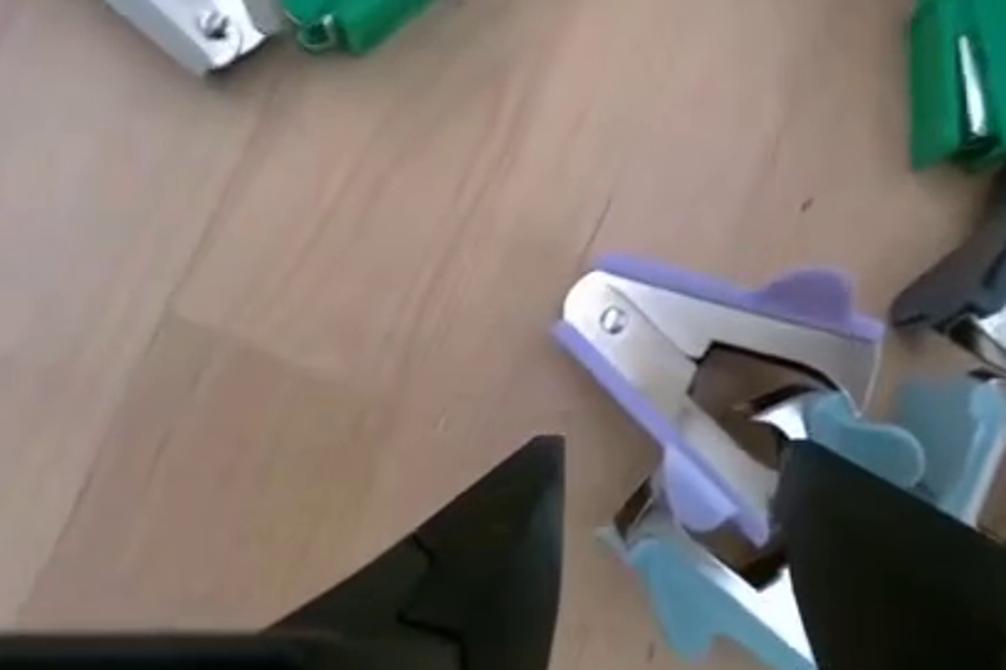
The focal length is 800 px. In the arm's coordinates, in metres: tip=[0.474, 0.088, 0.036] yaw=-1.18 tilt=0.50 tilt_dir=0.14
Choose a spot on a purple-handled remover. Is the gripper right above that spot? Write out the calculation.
Purple-handled remover: pixel (661, 320)
Spot straight below the gripper: (655, 474)
Error right in the picture ≈ 0.002 m
Error up in the picture ≈ 0.026 m
Picture right, in the arm's axes = (cos(yaw), sin(yaw)) = (cos(-1.18), sin(-1.18)) = (0.381, -0.925)
Picture up, in the arm's axes = (-sin(yaw), cos(yaw)) = (0.925, 0.381)
Move = error right × picture right + error up × picture up = 0.002 × (0.381, -0.925) + 0.026 × (0.925, 0.381) = (0.025, 0.008) m
Target = tip + move = (0.474, 0.088) + (0.025, 0.008) = (0.499, 0.096) m
Distance to move = √(0.025² + 0.008²) = 0.026 m
Lined up (within 0.02 m)? 0.026 ≥ 0.02, so no
